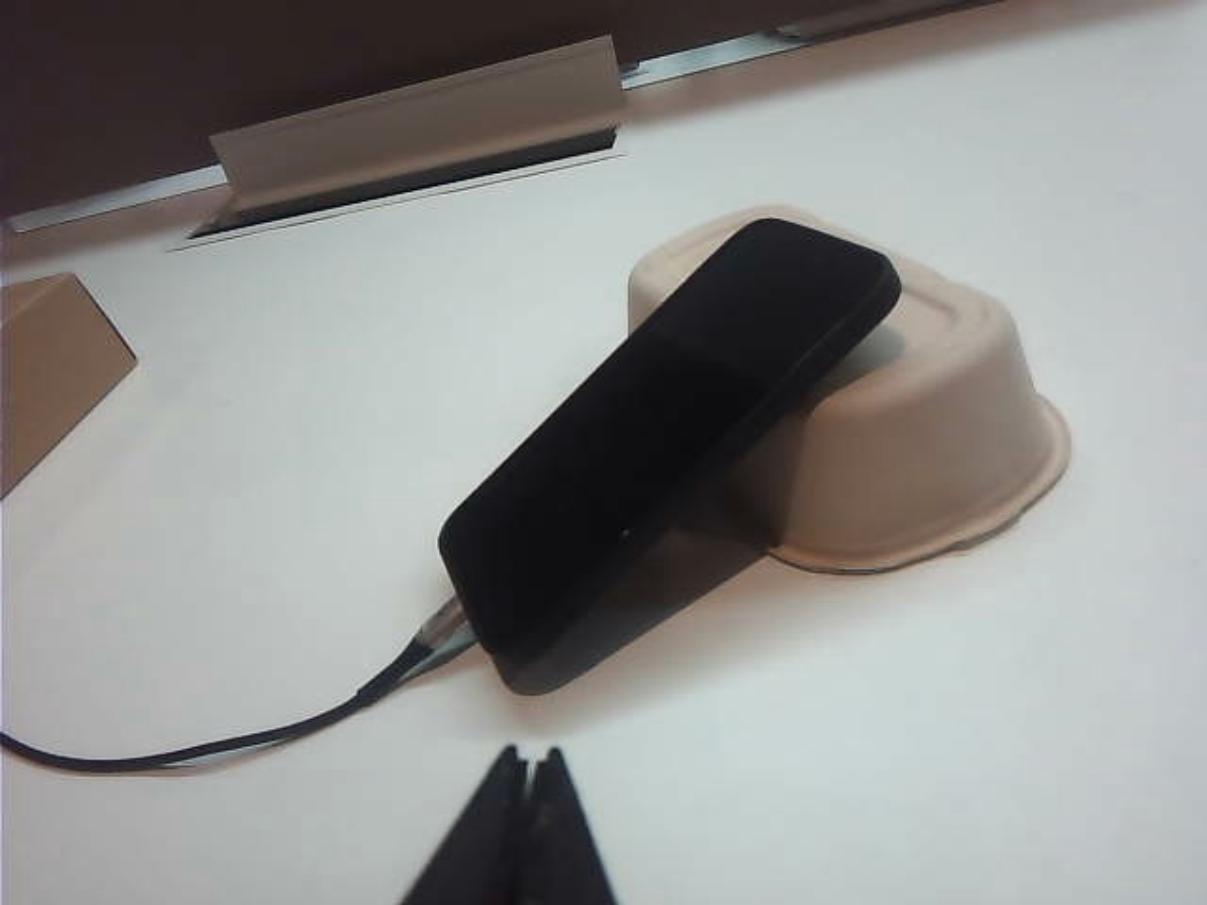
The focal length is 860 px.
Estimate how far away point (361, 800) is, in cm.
24.6
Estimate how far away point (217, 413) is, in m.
0.460
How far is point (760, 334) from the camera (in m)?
0.259
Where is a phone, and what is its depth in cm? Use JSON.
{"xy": [606, 526], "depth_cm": 25.0}
